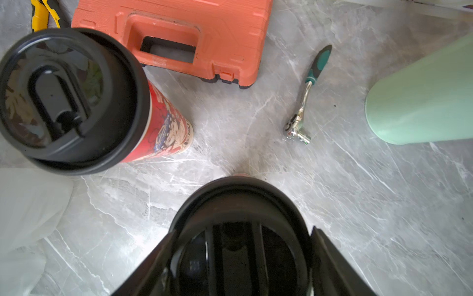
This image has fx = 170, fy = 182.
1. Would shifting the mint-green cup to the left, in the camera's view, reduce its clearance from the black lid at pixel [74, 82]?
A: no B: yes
B
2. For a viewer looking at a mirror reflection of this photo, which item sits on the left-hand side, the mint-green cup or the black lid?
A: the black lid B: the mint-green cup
B
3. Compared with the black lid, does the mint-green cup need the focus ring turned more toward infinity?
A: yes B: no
A
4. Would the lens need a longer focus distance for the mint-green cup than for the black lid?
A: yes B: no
A
